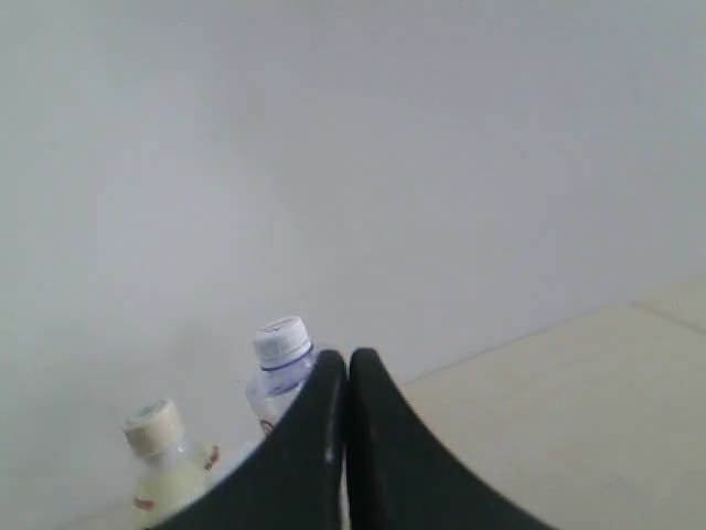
- sensor-to-point (152, 21) distance (cm): 57.7
- sensor-to-point (535, 279) distance (cm): 69.5
- sensor-to-point (363, 415) distance (cm): 9.0
